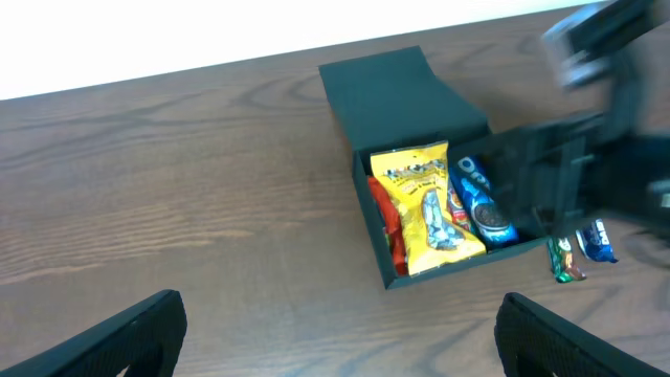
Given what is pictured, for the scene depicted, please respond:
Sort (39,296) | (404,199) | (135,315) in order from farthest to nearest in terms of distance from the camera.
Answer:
1. (39,296)
2. (404,199)
3. (135,315)

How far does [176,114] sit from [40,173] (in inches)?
9.19

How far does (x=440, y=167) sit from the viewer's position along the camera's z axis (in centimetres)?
45.3

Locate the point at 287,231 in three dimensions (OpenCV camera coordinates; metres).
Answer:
(-0.073, 0.064, 0.501)

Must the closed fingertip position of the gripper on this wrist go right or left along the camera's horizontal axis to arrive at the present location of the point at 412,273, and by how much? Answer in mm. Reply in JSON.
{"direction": "right", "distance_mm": 90}

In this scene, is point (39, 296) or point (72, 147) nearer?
point (39, 296)

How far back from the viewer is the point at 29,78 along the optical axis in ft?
1.963

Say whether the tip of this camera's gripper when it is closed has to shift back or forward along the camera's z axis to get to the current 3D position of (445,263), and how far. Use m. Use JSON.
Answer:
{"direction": "forward", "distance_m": 0.311}

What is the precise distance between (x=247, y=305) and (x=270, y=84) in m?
0.385

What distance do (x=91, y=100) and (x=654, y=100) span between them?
39.52 inches

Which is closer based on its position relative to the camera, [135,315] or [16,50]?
[135,315]

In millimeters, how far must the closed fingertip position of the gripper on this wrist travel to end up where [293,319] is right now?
385

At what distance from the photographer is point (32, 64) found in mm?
581

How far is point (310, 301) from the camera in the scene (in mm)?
459

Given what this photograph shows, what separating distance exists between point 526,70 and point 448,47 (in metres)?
0.148

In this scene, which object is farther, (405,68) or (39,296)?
(405,68)

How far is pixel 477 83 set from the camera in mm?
614

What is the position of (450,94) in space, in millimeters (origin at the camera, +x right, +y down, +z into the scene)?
(185, -153, 553)

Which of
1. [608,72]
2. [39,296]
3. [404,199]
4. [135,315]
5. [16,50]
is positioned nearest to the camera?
[135,315]

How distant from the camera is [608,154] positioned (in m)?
0.215

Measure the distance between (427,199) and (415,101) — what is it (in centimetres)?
19.8

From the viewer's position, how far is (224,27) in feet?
1.950

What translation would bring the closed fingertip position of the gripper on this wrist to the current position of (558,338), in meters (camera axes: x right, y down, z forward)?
(0.046, -0.003, -0.027)

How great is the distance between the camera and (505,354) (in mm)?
90

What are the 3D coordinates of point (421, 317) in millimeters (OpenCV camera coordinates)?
(111, 171, 448)

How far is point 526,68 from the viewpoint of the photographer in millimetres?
627

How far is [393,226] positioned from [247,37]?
17.41 inches
